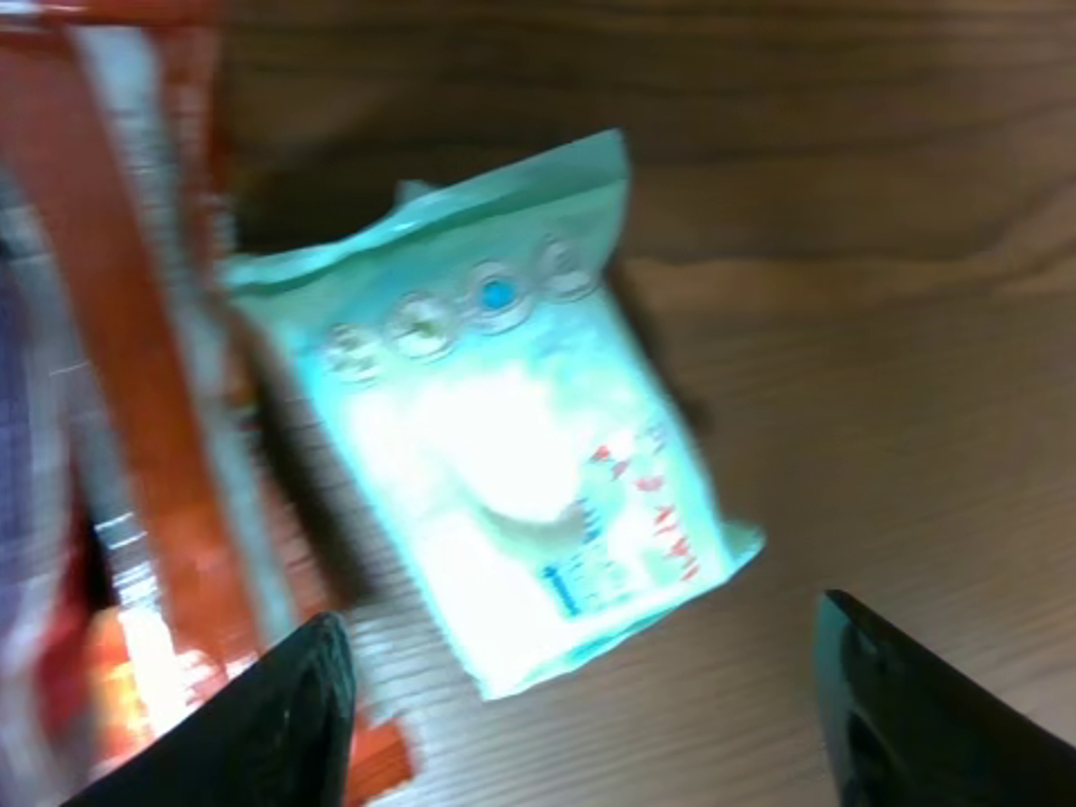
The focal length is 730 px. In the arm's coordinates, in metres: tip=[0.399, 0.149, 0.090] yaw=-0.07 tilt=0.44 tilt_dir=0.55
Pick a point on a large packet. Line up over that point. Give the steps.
Large packet: pixel (70, 81)
Where the gripper would land: (431, 480)
Gap right in the image ≈ -0.063 m
Gap up in the image ≈ 0.082 m
Image right, in the arm's axes = (cos(yaw), sin(yaw)) = (cos(-0.07), sin(-0.07)) = (0.998, -0.070)
Image up, in the arm's axes = (-sin(yaw), cos(yaw)) = (0.070, 0.998)
Move = gap right * image right + gap up * image up = -0.063 * (0.998, -0.070) + 0.082 * (0.070, 0.998) = (-0.057, 0.086) m
Goal = tip + move = (0.399, 0.149) + (-0.057, 0.086) = (0.342, 0.235) m
Length of the move = sqrt((-0.057)^2 + 0.086^2) = 0.103 m
Lined up before moving (within 0.02 m)? 0.103 >= 0.02, so no
